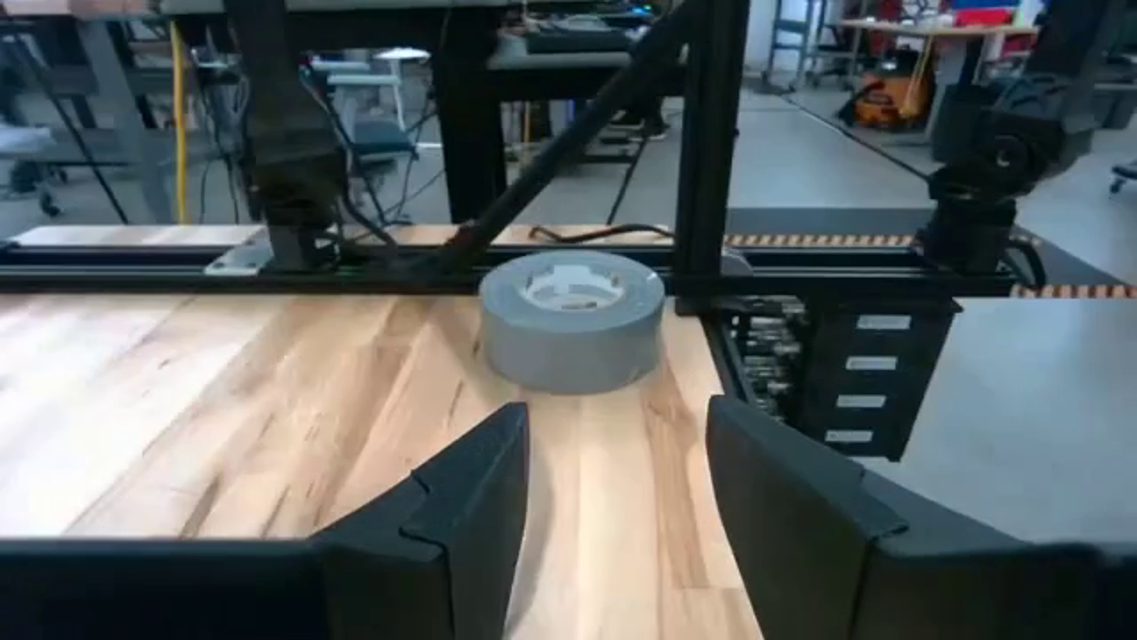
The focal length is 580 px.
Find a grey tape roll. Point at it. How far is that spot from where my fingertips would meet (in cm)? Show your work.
Where the fingertips would meet: pixel (626, 426), depth ~ 11.0 cm
Grey tape roll: pixel (572, 320), depth ~ 39.5 cm
Ahead = object depth - fingertip depth = 39.5 - 11.0 = 28.5 cm
Right of the fingertips ~ -1.0 cm
Down from the fingertips ~ -2.2 cm
Total distance = sqrt(ahead**2 + right**2 + down**2) = sqrt(28.5**2 + (-1.0)**2 + (-2.2)**2) = 28.6 cm
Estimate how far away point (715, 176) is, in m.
0.472
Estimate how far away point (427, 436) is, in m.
0.367
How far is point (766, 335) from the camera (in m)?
0.545
